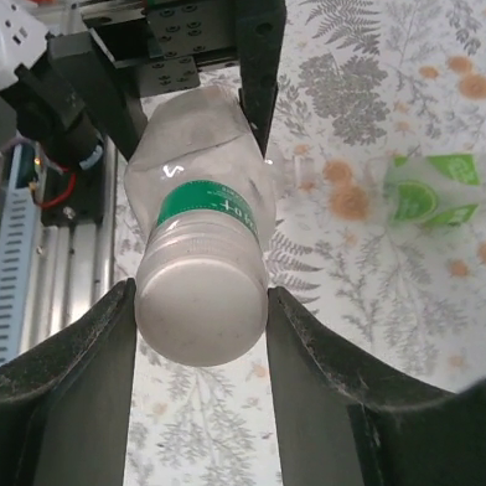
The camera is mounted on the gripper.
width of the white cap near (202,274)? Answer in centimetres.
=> 3.6 cm.
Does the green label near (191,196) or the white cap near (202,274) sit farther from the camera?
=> The green label.
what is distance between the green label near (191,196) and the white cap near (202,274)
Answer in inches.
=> 1.9 in.
